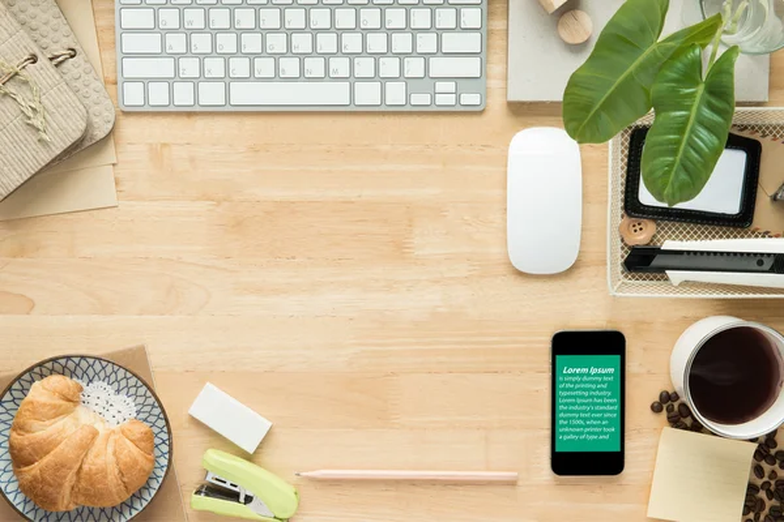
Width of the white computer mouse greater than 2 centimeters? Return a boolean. True
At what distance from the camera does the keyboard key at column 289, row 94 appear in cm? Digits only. 96.8
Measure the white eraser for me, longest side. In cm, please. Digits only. 6.2
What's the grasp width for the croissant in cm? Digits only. 8.3
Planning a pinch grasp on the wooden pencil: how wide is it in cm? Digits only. 0.6
